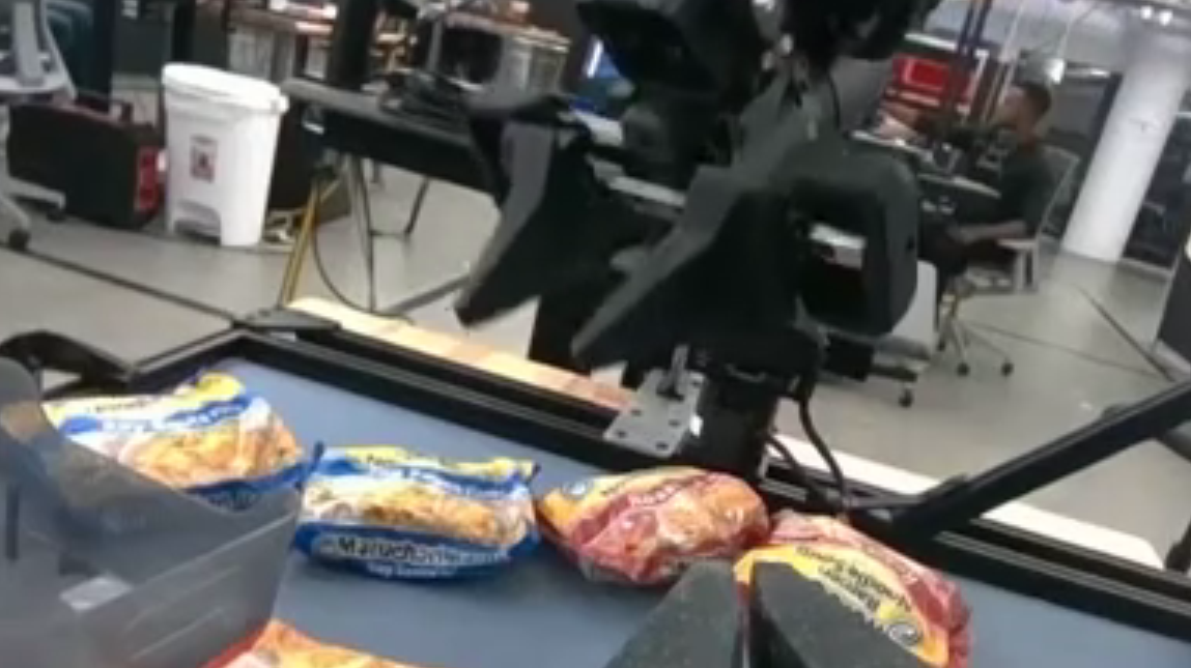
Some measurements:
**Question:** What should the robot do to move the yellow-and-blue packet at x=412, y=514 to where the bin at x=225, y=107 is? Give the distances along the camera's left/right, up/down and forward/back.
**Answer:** 143.5 cm left, 121.9 cm up and 313.7 cm forward

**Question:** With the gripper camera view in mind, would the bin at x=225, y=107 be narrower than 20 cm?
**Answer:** no

